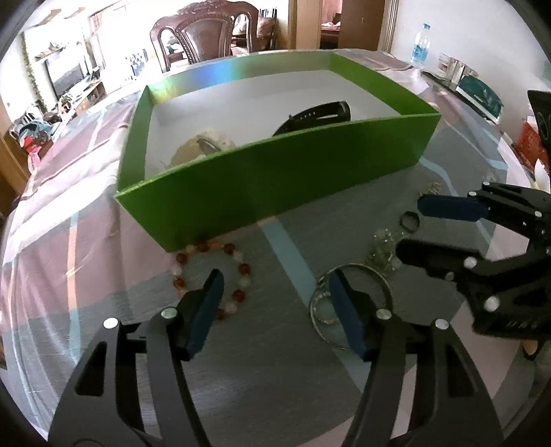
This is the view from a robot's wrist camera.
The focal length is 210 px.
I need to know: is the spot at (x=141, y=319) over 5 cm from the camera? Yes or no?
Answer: Yes
